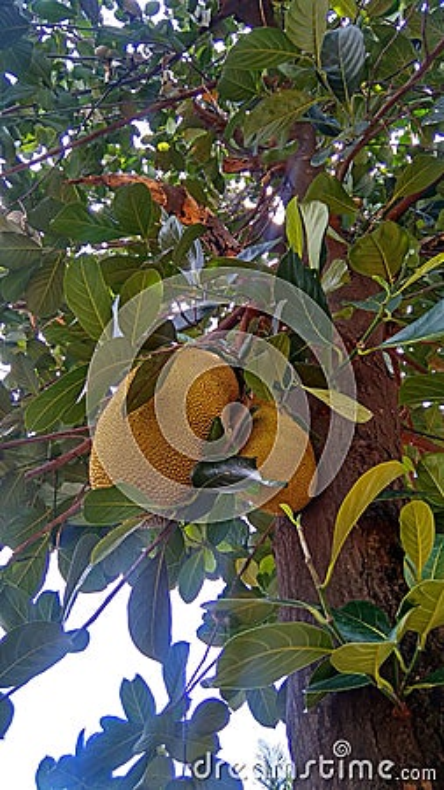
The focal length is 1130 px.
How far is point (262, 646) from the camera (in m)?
1.898
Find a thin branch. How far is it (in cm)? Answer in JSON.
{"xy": [130, 571], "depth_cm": 251.8}
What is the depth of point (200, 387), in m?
2.209
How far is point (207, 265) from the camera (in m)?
2.424
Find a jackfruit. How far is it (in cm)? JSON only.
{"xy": [162, 429], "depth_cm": 219.2}
